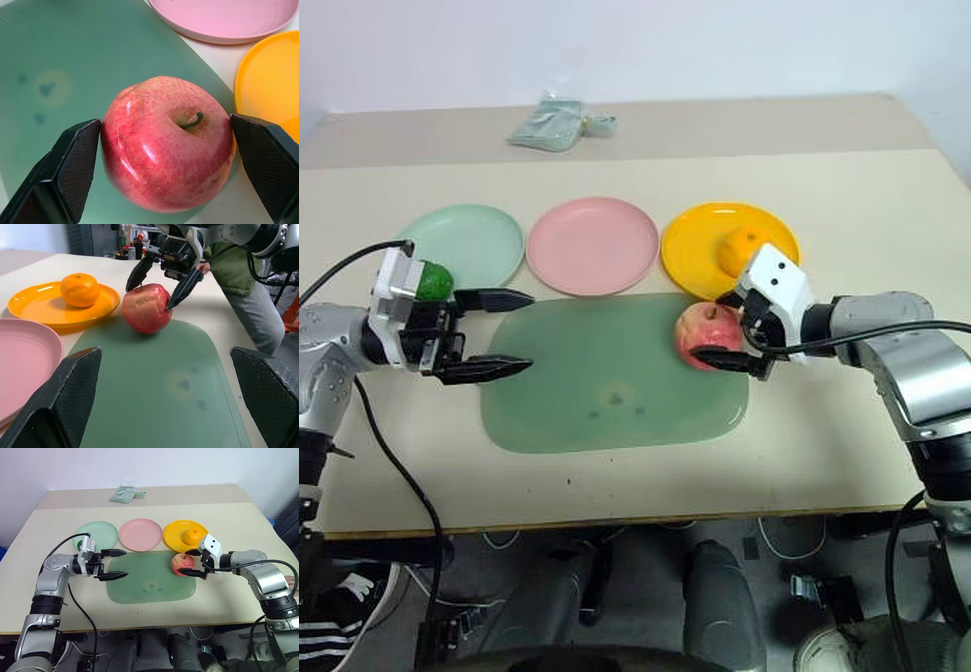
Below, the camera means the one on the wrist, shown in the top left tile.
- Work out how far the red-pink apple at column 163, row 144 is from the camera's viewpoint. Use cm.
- 7.8 centimetres, roughly.
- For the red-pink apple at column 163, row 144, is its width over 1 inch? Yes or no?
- Yes
